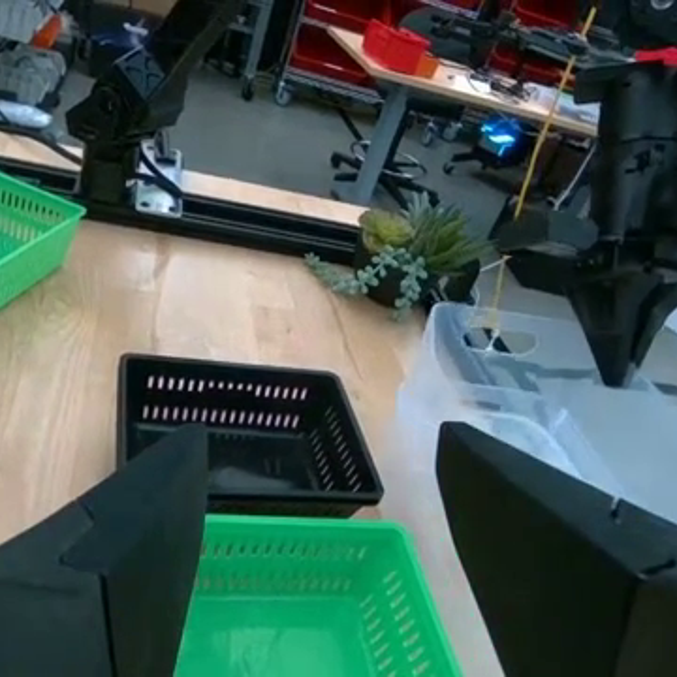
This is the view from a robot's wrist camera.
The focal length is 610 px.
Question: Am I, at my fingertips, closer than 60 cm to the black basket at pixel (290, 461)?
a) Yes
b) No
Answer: a)

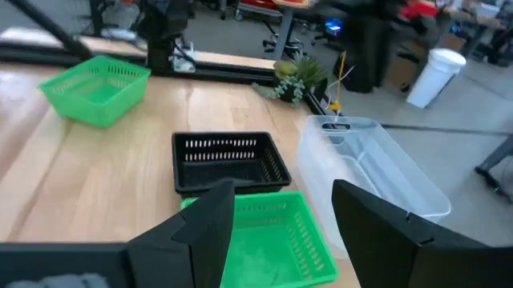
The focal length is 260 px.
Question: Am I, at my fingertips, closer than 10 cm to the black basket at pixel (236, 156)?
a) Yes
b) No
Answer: b)

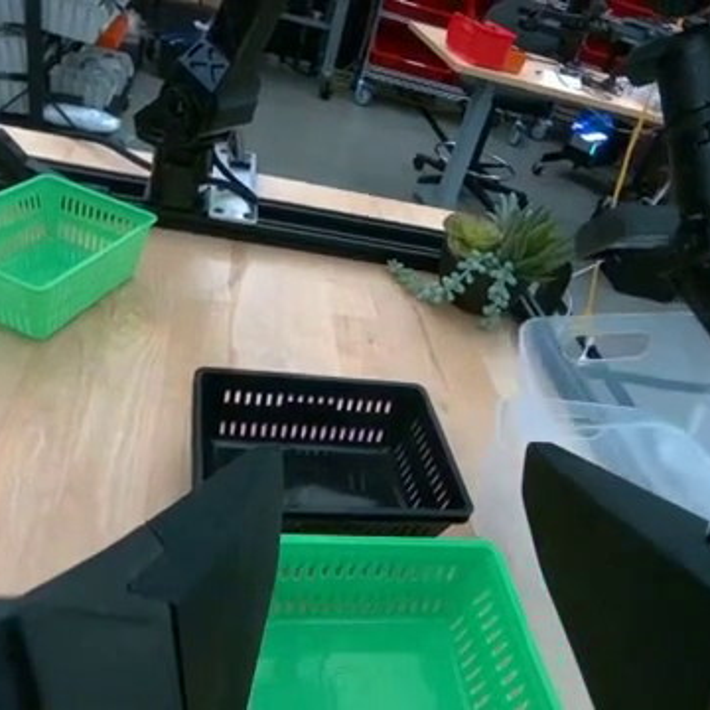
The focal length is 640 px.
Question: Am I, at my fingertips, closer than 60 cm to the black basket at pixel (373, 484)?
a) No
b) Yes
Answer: b)

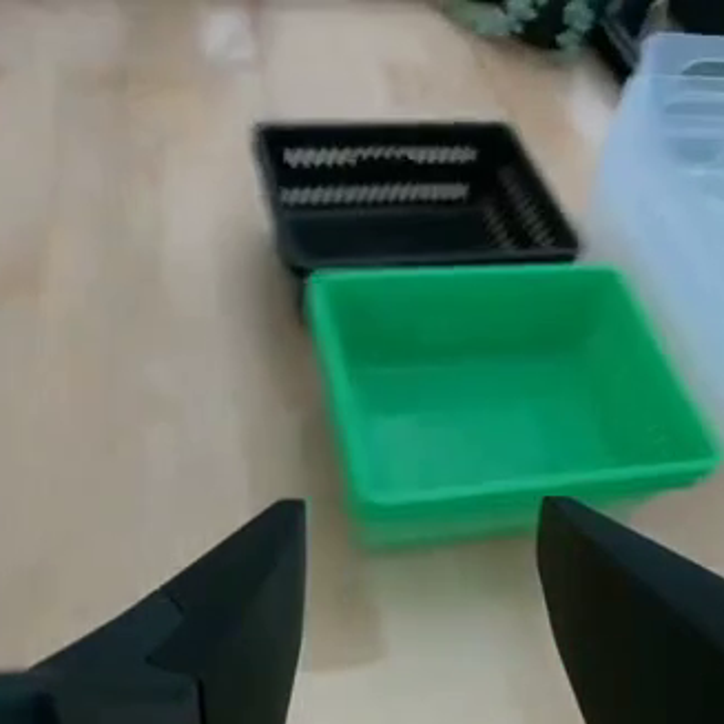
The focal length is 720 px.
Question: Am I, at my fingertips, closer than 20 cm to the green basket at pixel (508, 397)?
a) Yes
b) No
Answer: b)

